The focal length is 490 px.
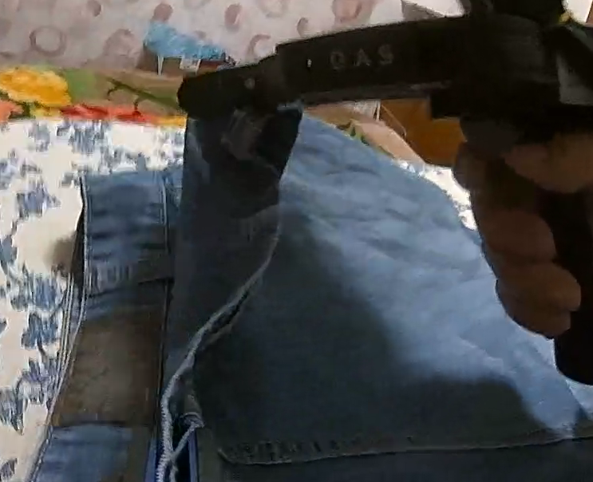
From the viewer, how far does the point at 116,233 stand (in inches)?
9.30

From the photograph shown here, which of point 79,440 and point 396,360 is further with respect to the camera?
point 396,360

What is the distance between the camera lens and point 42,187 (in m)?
0.300

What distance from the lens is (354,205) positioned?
0.901ft

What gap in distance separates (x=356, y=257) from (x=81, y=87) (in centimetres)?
115.5

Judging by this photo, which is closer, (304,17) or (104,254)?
(104,254)

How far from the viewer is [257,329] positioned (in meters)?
0.187

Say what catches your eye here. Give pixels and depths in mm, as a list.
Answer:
- blue pants [356, 331]: 205 mm

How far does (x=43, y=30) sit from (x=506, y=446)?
203.4 centimetres

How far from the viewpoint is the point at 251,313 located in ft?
0.636

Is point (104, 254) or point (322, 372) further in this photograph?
point (104, 254)

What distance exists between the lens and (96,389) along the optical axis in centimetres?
16.8

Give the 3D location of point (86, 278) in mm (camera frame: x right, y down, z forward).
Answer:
(-101, 17, 224)

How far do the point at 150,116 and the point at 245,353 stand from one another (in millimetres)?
1059

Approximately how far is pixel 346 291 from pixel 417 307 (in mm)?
40

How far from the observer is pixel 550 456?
0.624ft

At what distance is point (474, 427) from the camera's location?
0.616 feet

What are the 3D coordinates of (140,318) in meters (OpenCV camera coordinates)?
(-0.068, 0.033, 0.205)
